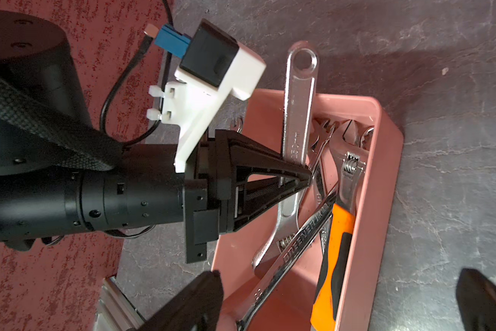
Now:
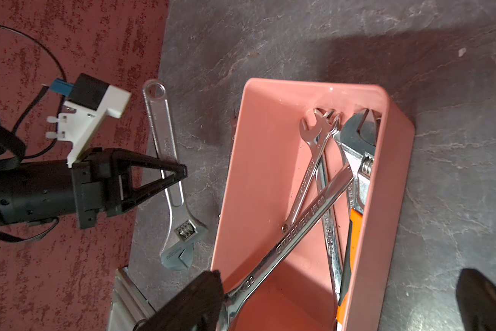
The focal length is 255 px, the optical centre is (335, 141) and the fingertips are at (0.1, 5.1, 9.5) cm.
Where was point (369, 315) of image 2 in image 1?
[361, 311]
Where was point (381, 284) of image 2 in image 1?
[372, 281]
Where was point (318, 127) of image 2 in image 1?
[315, 135]
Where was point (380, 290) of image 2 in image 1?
[372, 287]
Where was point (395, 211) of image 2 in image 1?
[386, 212]
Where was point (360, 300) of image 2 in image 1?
[352, 297]
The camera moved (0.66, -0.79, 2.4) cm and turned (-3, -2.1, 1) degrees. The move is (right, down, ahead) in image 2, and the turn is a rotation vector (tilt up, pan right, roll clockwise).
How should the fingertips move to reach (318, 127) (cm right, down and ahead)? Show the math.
Same point in image 1: (315, 135)
Lens distortion: small
Without the rotation = (315, 135) rotated by (3, 2.1, -1) degrees = (324, 122)
Shift in x = 324 - 318 = 6 px, too small to triangulate
Depth: about 29.7 cm
Right of the camera = (x - centre x) * depth / focal length = (318 - 335) * 29.7 / 255 = -2.0 cm
Down from the camera = (y - centre y) * depth / focal length = (127 - 141) * 29.7 / 255 = -1.6 cm
Offset = (right, down, depth) - fingertips = (-2.0, -1.6, 29.7) - (0.1, 5.1, 9.5) = (-2.1, -6.7, 20.2) cm
Between the fingers? no
